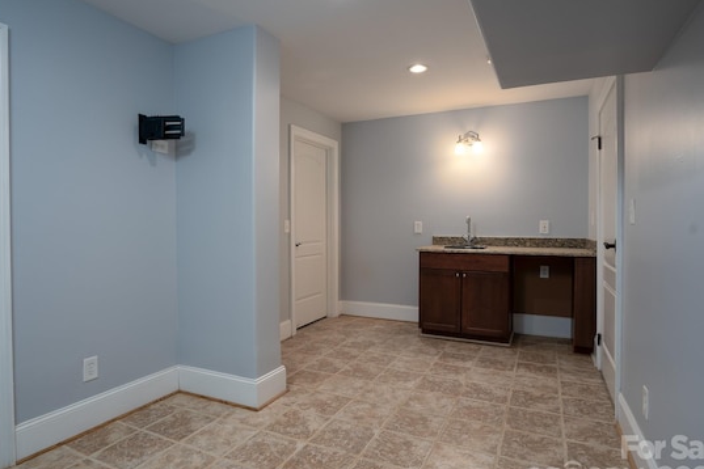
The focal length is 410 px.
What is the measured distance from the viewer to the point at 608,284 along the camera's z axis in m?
2.95

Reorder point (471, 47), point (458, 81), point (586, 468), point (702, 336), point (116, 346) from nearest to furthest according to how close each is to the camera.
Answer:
point (702, 336) → point (586, 468) → point (116, 346) → point (471, 47) → point (458, 81)

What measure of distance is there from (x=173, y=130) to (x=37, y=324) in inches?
51.9

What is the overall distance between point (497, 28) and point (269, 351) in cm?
224

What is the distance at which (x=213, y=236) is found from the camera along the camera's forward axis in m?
2.68

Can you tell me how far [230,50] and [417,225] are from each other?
289 cm

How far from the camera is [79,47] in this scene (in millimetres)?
2199

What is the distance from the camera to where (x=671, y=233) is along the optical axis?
153 cm

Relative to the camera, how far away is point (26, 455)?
1962 millimetres

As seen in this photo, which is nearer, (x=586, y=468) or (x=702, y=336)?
(x=702, y=336)

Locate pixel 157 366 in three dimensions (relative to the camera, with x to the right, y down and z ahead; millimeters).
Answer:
(-1309, 886, 2688)

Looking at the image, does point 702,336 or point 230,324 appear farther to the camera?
point 230,324

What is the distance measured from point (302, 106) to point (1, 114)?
2.78 metres

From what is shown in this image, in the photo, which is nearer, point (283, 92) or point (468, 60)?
point (468, 60)

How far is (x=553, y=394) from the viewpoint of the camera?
110 inches

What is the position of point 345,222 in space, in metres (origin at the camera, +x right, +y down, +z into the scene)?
(-0.09, -0.16, 5.14)

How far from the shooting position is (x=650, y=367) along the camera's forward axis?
5.81 ft

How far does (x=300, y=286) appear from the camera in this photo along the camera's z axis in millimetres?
4445

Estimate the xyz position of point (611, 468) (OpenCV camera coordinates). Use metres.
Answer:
(1.22, 1.10, 1.97)

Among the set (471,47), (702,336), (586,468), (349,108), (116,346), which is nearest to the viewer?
(702,336)

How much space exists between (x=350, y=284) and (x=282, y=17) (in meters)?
3.36

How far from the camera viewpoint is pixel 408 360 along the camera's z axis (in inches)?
137

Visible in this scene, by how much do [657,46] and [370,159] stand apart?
11.7 ft
